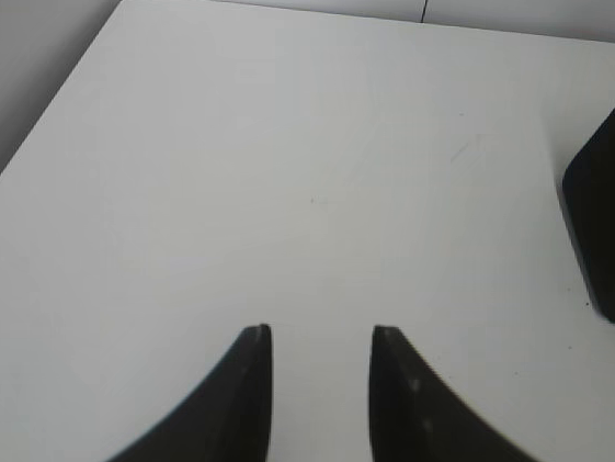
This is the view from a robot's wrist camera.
Input: depth from camera for pixel x=388, y=17
a) 25.4 in
b) 16.0 in
c) 40.4 in
d) 10.1 in
Output: a
Input: From this vantage point, how far off is pixel x=315, y=42?
a) 24.0 in
b) 6.3 in
c) 12.3 in
Output: a
Input: Of pixel x=230, y=225 and pixel x=401, y=430, which has the smaller depth?
a) pixel x=230, y=225
b) pixel x=401, y=430
Output: b
